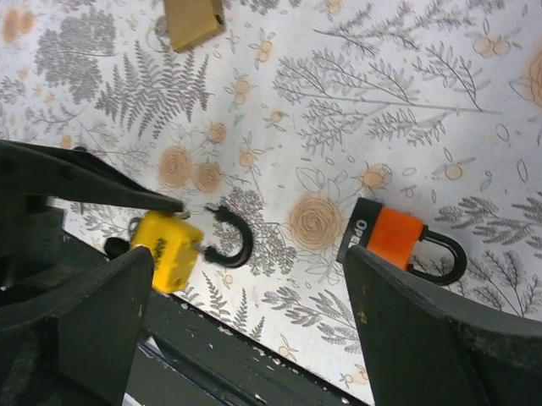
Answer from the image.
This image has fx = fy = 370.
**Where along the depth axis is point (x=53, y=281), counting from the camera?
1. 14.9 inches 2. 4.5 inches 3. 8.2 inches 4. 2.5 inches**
3

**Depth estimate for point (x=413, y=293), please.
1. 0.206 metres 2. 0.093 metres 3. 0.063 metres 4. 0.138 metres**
2

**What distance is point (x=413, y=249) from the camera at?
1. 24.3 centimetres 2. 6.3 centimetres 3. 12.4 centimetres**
1

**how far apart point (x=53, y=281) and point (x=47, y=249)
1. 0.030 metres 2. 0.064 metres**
1

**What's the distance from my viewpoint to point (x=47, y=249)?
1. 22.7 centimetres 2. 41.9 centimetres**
1

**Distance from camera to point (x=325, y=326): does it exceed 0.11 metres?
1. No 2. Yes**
2

